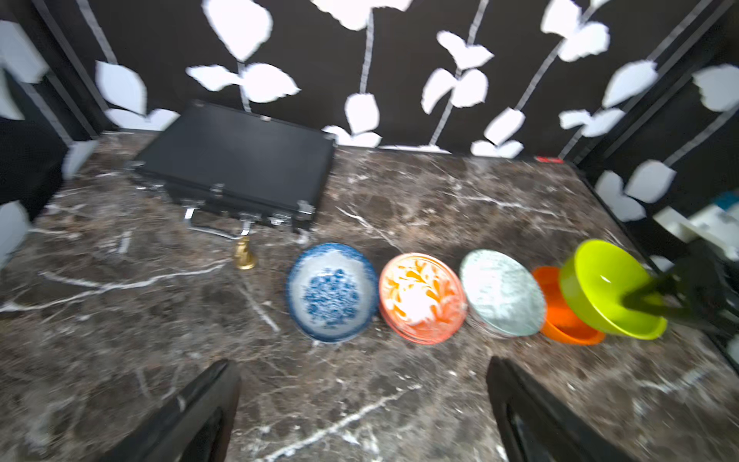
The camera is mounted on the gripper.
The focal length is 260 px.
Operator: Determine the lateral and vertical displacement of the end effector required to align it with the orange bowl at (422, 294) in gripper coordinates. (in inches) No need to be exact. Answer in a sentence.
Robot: The alignment correction needed for the orange bowl at (422, 294) in the gripper frame is 4 inches right and 7 inches down.
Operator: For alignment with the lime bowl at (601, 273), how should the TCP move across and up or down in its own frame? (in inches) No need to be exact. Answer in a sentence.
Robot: Aligning the claw with the lime bowl at (601, 273) in the tool frame takes 13 inches right and 5 inches down.
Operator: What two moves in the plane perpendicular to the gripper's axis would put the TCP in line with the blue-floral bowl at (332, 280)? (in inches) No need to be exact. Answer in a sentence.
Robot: The alignment correction needed for the blue-floral bowl at (332, 280) in the gripper's frame is 2 inches left and 6 inches down.
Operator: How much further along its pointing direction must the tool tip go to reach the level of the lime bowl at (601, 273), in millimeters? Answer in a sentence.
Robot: Along where the gripper points, the separation between its tips and the lime bowl at (601, 273) is 221 millimeters.
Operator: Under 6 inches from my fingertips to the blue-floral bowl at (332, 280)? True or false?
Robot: False.
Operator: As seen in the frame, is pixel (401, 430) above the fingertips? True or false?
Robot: False.
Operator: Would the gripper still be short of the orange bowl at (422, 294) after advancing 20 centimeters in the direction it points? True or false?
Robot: True.
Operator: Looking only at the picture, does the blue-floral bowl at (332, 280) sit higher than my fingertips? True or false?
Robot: True.
